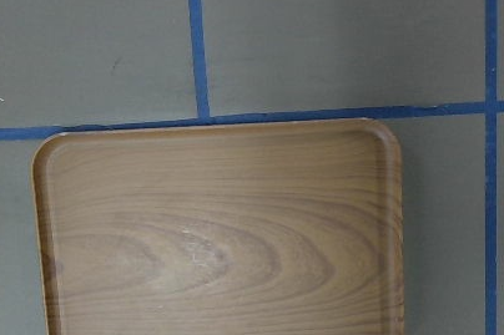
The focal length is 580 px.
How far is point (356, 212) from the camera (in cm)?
49.5
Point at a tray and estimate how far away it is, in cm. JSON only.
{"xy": [212, 253], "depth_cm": 49.9}
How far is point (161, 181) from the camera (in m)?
0.491
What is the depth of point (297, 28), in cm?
47.7
